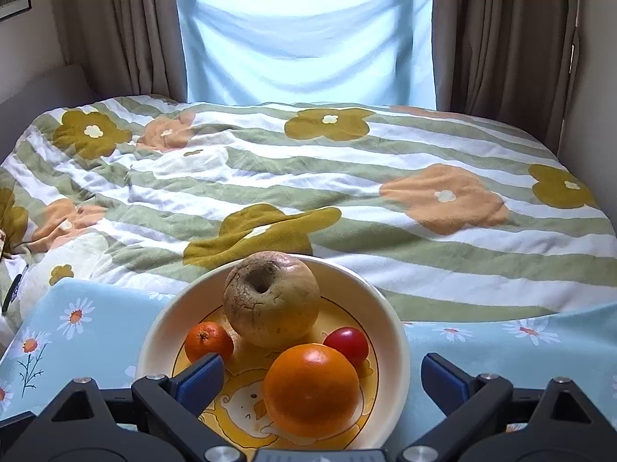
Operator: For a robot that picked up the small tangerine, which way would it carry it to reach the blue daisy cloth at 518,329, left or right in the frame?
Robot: right
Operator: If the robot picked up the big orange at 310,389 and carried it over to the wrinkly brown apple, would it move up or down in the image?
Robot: up
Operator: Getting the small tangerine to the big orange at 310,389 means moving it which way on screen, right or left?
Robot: right
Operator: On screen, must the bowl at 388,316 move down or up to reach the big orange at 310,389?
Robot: down
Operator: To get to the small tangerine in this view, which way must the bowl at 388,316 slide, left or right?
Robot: left
